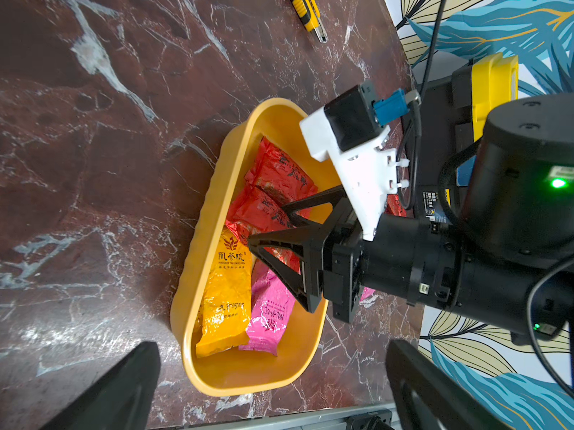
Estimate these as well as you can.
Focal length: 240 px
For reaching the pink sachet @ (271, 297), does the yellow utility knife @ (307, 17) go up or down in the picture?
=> Down
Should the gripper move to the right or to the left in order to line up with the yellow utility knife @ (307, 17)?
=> Right
